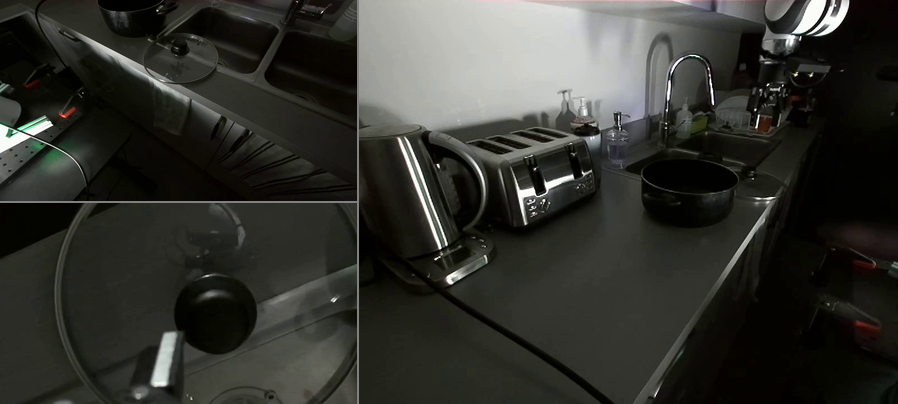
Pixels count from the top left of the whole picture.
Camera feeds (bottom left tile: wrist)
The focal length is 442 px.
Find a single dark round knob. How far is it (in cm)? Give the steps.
Pixel: (215, 315)
Edge pixels: (174, 314), (257, 314)
Size in pixels = 257 - 174 = 83 px
Actual size ~ 5.5 cm
Depth = focal length * actual size / size in pixels = 442 * 5.5 / 83 = 29.3 cm
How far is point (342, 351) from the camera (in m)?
0.379
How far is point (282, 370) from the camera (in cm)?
38.6
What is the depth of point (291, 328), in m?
0.374
